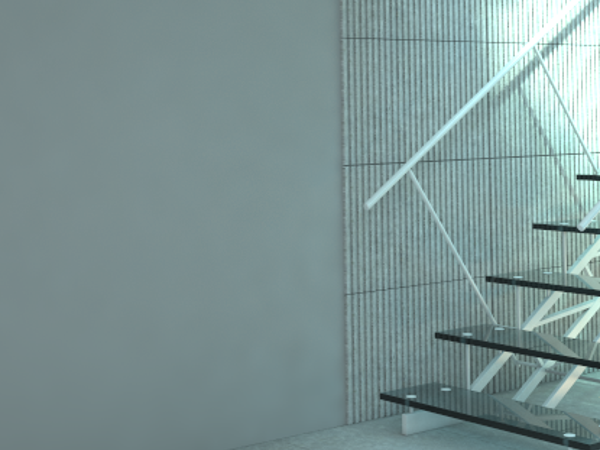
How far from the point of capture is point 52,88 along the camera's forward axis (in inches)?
136

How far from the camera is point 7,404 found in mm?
3438

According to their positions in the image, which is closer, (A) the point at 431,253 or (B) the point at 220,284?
(B) the point at 220,284

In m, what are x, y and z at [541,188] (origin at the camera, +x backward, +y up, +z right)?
(-4.62, 0.13, 0.87)

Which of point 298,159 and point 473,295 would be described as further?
point 473,295

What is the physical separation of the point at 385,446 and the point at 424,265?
681 millimetres

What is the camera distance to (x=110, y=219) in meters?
3.58

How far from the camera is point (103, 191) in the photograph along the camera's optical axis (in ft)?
11.7

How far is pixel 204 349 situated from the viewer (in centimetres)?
380

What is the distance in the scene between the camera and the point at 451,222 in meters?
4.36

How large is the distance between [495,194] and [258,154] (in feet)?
3.34

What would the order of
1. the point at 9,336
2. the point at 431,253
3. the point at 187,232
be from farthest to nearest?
the point at 431,253 > the point at 187,232 > the point at 9,336

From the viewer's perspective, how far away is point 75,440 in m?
3.57

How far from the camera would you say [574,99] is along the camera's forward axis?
4.70 m

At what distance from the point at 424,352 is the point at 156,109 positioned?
4.22 feet

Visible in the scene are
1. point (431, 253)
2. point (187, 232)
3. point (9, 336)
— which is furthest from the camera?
point (431, 253)

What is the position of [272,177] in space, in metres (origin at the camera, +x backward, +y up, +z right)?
(-3.90, 0.15, -0.08)

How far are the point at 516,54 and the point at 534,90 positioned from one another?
241 millimetres

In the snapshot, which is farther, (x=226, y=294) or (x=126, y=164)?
(x=226, y=294)

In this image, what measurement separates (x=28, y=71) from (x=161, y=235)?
61 cm

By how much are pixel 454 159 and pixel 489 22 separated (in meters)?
0.50

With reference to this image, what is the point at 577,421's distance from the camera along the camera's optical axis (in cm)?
364

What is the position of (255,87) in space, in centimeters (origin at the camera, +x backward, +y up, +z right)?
(-384, 41, -14)
